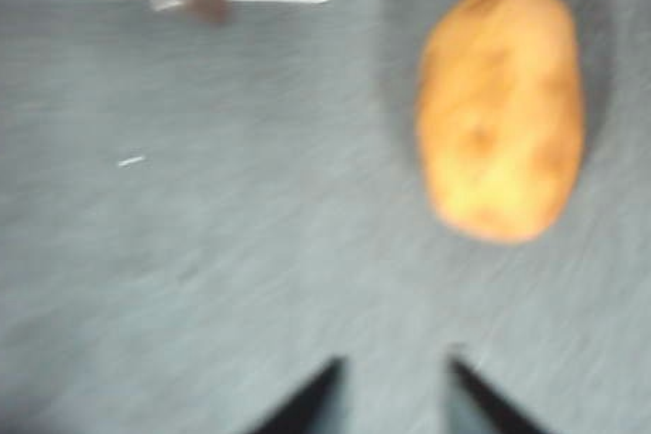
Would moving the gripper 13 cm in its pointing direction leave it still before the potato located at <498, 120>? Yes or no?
No.
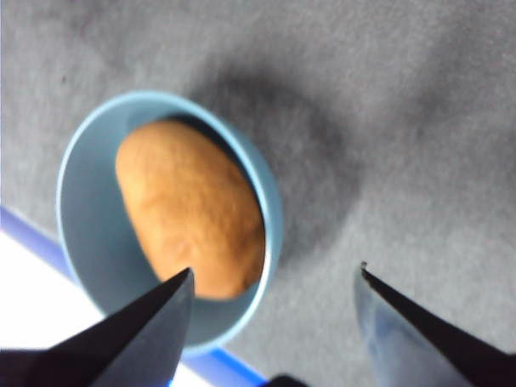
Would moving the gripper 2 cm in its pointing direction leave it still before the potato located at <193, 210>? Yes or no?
Yes.
